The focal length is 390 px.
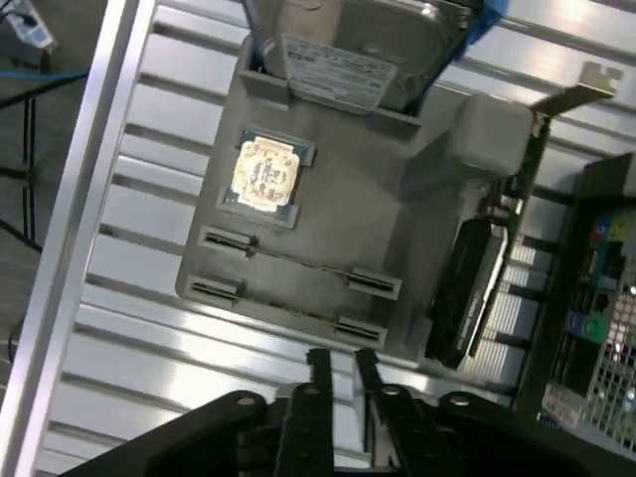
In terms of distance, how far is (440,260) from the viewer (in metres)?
0.297

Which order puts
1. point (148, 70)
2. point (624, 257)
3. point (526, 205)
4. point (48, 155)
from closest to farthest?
point (526, 205), point (624, 257), point (148, 70), point (48, 155)

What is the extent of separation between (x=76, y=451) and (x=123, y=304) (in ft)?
0.403

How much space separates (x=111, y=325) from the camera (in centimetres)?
30.2

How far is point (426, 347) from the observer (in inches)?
10.16

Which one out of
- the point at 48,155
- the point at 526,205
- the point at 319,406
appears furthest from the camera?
the point at 48,155

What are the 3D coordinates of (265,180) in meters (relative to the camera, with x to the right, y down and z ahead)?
(-0.036, -0.045, 0.279)

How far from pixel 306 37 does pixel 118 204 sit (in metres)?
0.196

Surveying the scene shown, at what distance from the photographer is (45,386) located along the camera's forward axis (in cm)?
30.1

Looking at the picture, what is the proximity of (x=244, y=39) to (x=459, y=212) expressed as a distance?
20.9 cm

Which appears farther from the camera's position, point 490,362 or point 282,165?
point 490,362

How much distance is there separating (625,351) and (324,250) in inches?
7.88

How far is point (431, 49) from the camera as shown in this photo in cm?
17.3

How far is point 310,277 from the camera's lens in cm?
29.5

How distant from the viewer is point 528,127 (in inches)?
6.21

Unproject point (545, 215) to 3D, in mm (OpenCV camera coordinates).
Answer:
(180, -22, 306)

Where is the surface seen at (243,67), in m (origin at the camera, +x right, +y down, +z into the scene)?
(-0.047, -0.115, 0.253)

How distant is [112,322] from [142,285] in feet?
0.123

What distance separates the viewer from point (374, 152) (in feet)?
0.963

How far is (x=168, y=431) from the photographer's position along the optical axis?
0.282 feet

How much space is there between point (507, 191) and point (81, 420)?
1.147 feet

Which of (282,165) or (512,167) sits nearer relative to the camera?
(512,167)

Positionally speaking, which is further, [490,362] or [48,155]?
[48,155]
